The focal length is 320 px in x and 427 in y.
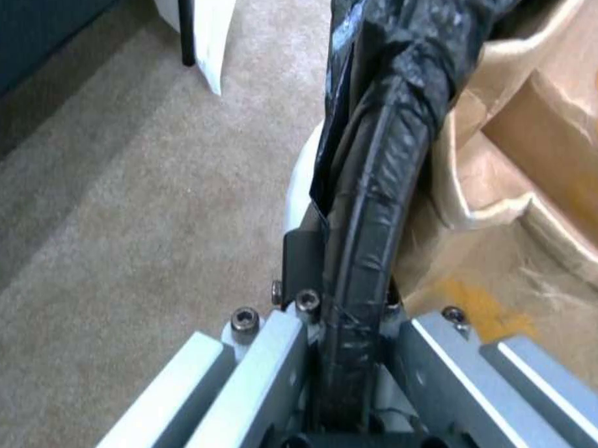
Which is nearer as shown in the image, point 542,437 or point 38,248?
point 542,437

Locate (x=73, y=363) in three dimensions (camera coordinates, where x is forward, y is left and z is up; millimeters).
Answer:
(398, 285, -133)

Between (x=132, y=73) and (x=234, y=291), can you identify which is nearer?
(x=234, y=291)

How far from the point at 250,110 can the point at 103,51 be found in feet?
0.946

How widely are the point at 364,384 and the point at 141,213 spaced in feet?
1.598

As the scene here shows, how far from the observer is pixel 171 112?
1.907 ft

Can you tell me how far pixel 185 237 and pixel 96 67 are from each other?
0.316 m

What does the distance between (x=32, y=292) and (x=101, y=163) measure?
0.570ft

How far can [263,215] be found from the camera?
0.543m

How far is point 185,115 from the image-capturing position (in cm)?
58.6

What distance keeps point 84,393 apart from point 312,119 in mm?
507

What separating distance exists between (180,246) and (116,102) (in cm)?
24.9

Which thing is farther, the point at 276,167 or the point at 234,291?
the point at 276,167

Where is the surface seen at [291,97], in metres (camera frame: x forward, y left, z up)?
(0.667, 0.016, 0.199)

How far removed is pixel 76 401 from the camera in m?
0.383

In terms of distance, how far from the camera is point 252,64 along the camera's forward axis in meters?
0.677

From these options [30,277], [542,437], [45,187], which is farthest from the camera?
[45,187]

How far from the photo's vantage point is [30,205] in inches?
18.10

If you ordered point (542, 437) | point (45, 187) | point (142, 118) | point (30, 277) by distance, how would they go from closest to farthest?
point (542, 437) → point (30, 277) → point (45, 187) → point (142, 118)

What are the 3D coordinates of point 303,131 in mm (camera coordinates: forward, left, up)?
(637, -9, 138)

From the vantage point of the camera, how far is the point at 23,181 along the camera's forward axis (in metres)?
0.470

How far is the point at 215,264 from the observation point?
490 mm

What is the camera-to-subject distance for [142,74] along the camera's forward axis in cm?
59.9
